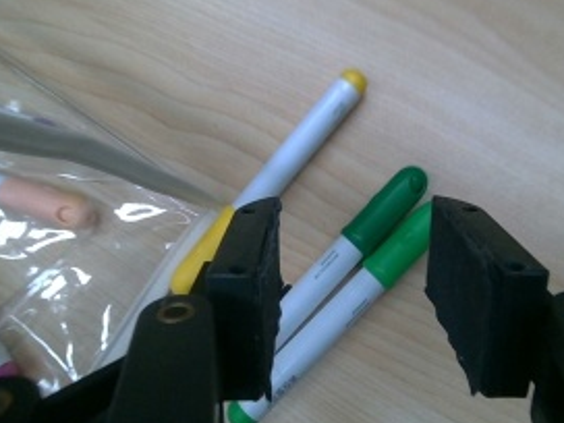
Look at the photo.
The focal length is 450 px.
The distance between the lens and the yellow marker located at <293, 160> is 0.217 m.
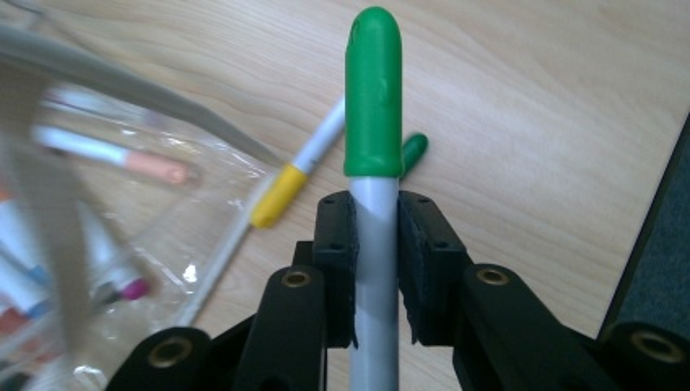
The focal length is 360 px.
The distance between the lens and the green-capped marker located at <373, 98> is 0.106 m.
